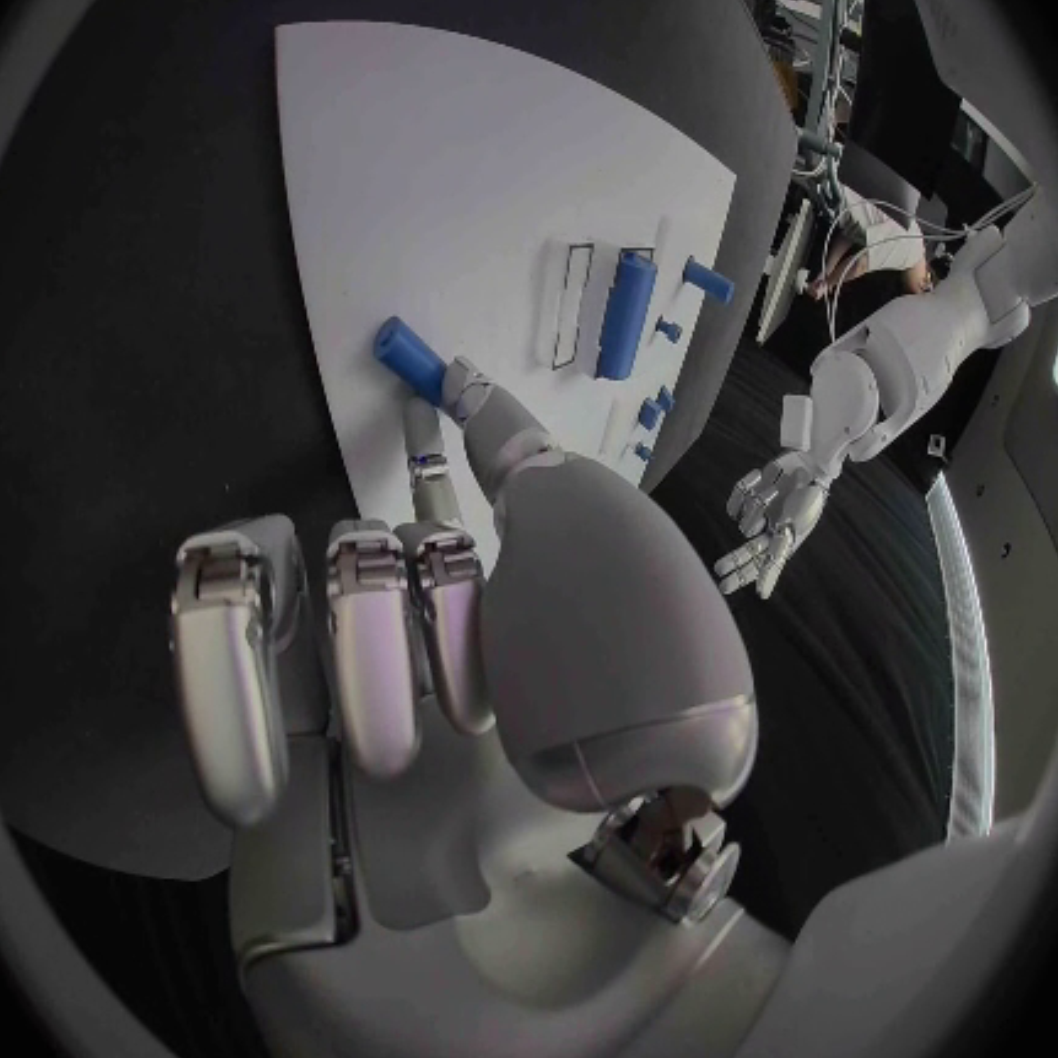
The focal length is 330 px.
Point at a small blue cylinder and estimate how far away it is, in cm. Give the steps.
Pixel: (408, 357)
Endpoints: (378, 328), (443, 394)
Size in pixels = √((443 - 378)² + (394 - 328)²) = 93 px
Actual size ≈ 3.2 cm
Depth = focal length · actual size / size in pixels = 330 · 3.2 / 93 = 11.4 cm
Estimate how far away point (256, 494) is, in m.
0.11
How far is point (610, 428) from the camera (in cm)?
29.5
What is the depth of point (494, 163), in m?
0.10
